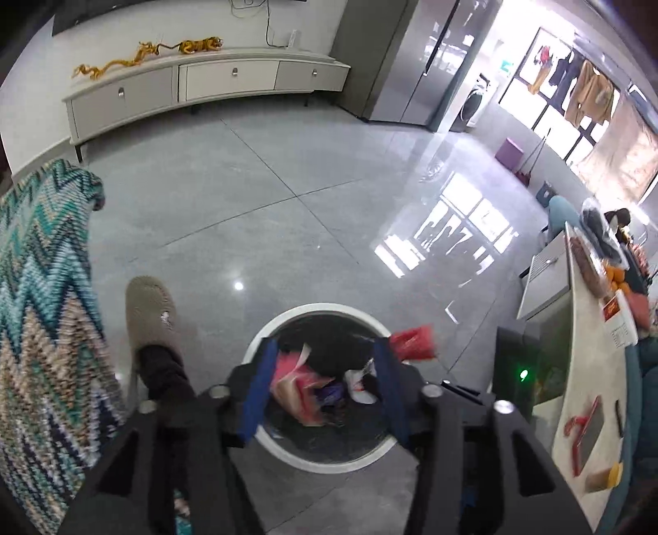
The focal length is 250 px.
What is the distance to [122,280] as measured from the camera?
1.793 ft

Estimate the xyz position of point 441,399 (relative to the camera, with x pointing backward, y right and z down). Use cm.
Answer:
(-7.1, 3.8, 4.1)

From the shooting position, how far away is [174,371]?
1.211 ft

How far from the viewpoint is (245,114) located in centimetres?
123.0

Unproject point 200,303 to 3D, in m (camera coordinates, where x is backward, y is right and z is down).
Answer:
(-0.588, -0.321, 0.068)

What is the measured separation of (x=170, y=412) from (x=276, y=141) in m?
1.285

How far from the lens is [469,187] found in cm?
151.8

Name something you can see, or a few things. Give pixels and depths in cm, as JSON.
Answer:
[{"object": "white bin", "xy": [325, 313], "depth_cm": 37.9}, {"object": "grey floor", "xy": [296, 173], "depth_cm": 99.7}]

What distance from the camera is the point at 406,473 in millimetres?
483

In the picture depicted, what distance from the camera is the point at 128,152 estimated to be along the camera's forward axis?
83.2 centimetres

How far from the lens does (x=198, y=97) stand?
992 millimetres

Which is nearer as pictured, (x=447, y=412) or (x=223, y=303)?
(x=447, y=412)

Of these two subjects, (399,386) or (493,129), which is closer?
(399,386)

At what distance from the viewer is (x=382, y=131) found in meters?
1.576

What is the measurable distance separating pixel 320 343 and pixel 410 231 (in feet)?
2.396

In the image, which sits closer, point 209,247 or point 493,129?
point 209,247

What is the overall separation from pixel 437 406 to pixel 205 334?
59.2 centimetres

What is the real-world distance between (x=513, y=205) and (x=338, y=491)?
2.404 m
